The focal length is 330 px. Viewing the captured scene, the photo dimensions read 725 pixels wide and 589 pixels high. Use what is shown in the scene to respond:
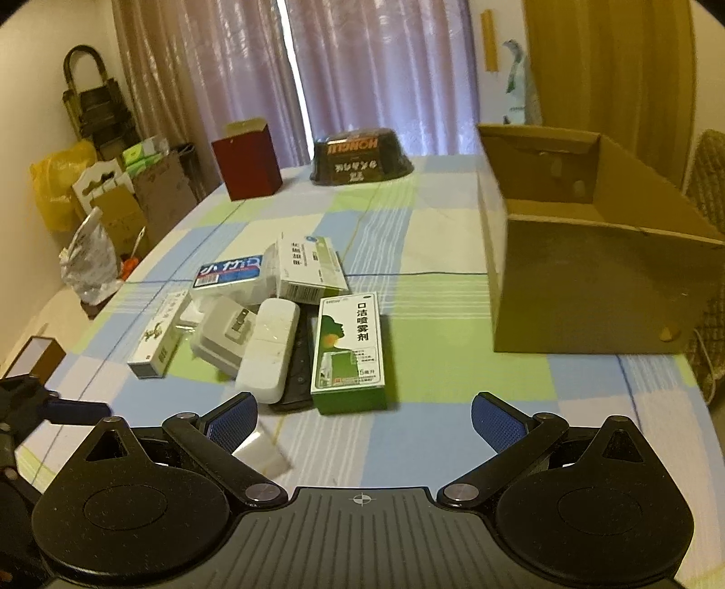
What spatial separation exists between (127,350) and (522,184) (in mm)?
620

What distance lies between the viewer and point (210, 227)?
589mm

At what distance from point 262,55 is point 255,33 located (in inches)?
4.99

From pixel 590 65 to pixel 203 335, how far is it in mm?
871

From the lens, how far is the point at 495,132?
42.3 centimetres

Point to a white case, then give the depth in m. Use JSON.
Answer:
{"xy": [269, 349], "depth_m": 0.281}

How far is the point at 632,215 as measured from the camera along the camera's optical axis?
12.52 inches

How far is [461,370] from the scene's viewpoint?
0.899 ft

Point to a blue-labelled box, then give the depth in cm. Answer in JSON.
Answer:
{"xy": [231, 271], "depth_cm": 33.6}

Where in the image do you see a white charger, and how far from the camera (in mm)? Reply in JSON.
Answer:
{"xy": [222, 333], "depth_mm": 286}

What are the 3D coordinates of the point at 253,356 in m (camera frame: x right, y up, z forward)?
(-0.090, -0.035, 0.273)

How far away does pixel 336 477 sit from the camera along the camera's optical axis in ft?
0.722

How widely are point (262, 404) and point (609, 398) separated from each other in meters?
0.295

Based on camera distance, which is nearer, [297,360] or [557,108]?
[297,360]

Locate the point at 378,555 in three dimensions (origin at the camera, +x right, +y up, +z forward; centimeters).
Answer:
(0.3, -3.7, 4.3)

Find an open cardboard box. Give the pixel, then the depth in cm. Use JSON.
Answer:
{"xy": [589, 281], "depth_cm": 20.8}

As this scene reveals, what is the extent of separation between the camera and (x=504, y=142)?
1.407ft

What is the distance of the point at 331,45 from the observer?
116.3 centimetres

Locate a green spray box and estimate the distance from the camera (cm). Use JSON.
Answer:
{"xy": [351, 346], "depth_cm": 27.2}

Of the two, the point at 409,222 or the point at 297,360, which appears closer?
the point at 297,360

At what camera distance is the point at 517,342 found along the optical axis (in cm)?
26.7

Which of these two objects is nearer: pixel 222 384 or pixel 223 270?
pixel 222 384

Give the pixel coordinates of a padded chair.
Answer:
(707, 181)
